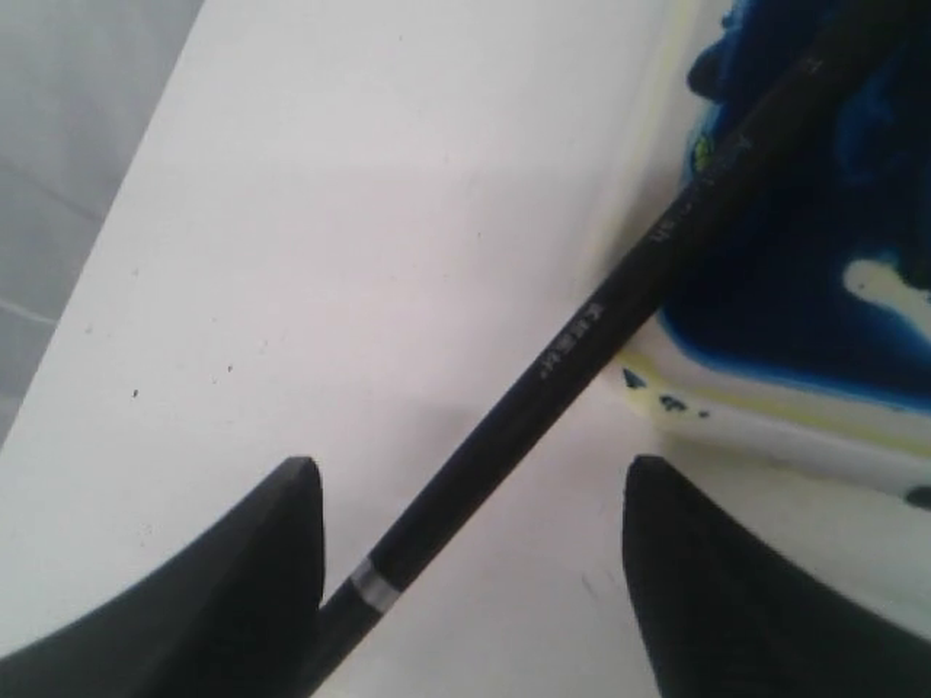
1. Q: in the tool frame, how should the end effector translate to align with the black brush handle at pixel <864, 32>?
7.8 centimetres to the right, then 7.4 centimetres up.
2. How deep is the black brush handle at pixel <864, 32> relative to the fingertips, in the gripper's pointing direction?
5.3 centimetres.
